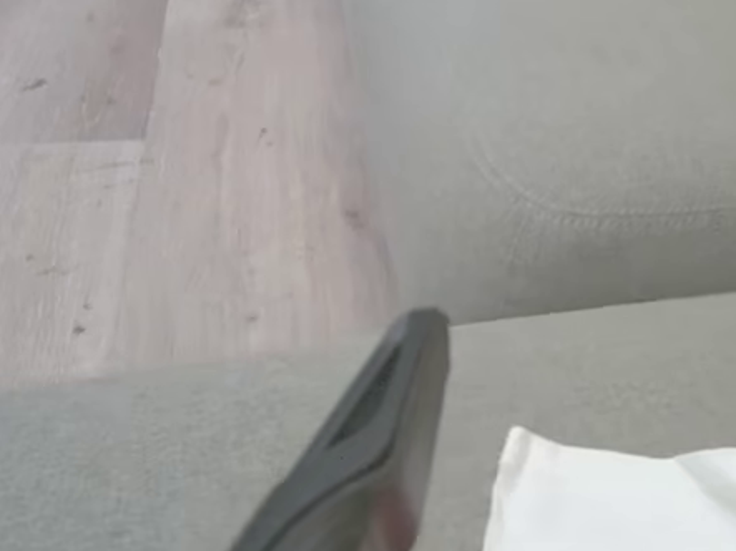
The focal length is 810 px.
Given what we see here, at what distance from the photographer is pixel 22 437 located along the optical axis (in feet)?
1.159

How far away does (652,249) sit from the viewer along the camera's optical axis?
19.53 inches

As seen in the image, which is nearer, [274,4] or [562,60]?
[562,60]

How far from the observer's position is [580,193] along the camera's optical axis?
0.503 m

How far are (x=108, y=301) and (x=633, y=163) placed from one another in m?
0.608

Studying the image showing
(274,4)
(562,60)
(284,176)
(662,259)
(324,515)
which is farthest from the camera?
(274,4)

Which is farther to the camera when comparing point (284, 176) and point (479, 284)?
point (284, 176)

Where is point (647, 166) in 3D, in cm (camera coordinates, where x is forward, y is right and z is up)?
(50.8, 17.9, 7.2)

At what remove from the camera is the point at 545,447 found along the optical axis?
31.5 cm

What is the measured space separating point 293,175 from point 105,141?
24.0 centimetres

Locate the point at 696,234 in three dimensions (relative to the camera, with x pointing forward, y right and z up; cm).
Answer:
(49.6, 21.0, 2.7)

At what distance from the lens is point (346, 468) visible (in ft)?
0.269

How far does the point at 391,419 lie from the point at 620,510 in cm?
22.8

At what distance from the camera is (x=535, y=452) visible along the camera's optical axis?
31.2 centimetres

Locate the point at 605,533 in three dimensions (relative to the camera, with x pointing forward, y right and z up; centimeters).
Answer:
(28.0, 8.3, -9.3)

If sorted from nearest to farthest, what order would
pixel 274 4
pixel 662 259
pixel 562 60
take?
pixel 662 259 → pixel 562 60 → pixel 274 4

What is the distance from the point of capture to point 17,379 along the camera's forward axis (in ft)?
2.814

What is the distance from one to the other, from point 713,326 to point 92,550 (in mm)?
271

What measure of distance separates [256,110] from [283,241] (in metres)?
0.287

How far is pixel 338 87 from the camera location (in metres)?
1.240

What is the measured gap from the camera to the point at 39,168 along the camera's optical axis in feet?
3.622

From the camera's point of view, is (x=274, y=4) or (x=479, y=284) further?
(x=274, y=4)

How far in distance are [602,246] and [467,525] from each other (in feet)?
0.835
